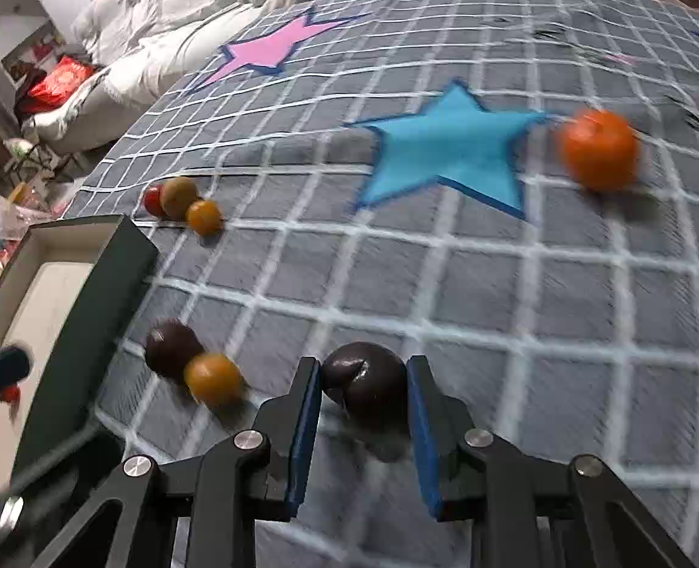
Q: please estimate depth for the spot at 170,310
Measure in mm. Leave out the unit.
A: 186
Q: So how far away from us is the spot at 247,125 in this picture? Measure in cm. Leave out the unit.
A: 27.1
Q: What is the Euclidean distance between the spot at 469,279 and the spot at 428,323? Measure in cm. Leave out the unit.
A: 2.5
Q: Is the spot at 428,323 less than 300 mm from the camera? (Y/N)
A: Y
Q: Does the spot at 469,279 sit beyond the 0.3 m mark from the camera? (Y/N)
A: N
